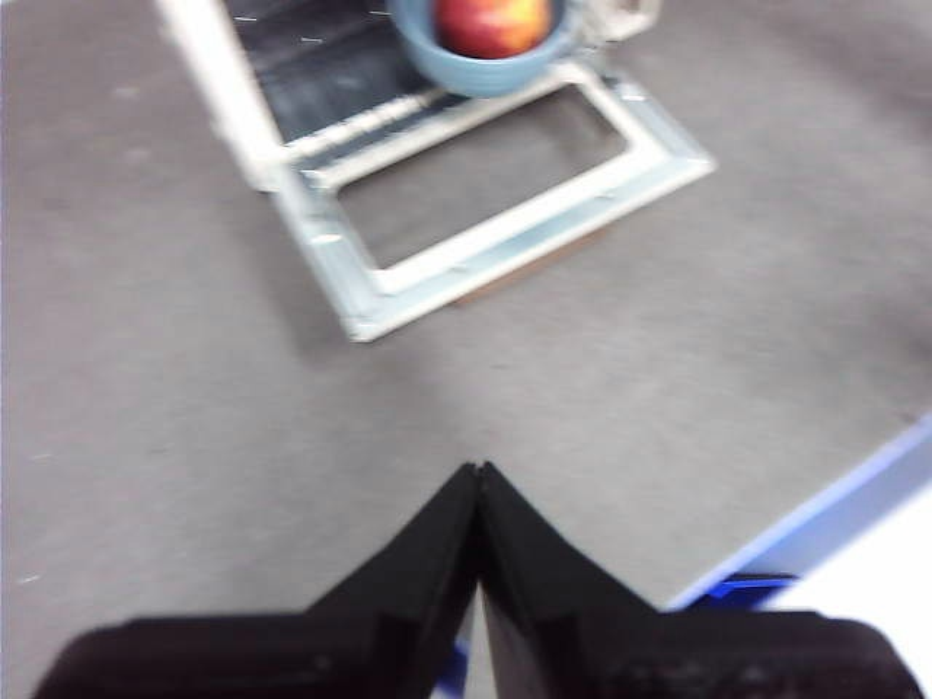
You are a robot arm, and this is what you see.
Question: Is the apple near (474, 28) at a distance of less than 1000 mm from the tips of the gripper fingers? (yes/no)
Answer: yes

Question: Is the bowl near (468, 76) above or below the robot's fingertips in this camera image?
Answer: The bowl near (468, 76) appears above the robot's fingertips in the camera image.

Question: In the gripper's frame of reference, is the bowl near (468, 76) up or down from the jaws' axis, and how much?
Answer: Move the gripper 0.088 m up.

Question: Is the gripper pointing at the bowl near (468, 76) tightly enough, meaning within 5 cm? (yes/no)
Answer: no

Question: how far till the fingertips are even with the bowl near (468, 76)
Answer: Still 0.393 m.

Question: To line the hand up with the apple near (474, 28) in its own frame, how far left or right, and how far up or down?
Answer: Shift 0.003 m left and 0.121 m up.

